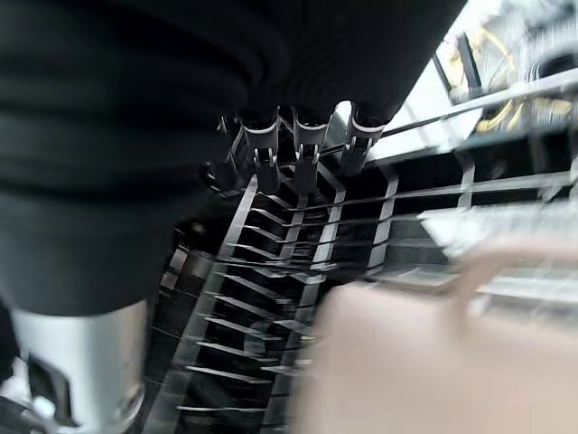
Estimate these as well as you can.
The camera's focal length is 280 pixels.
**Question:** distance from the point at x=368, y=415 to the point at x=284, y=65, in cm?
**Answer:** approx. 8.9 centimetres

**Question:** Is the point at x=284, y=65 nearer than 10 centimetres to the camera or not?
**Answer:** yes

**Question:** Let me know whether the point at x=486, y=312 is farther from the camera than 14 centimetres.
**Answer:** no

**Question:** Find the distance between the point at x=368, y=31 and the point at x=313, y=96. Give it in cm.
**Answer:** approx. 2.3 centimetres

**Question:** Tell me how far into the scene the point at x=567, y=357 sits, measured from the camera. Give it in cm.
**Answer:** approx. 6.9 centimetres

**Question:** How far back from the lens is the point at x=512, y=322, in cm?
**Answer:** approx. 7.5 centimetres

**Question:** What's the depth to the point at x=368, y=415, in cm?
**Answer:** approx. 7.4 centimetres

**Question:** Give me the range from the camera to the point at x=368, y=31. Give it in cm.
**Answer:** approx. 6.4 centimetres

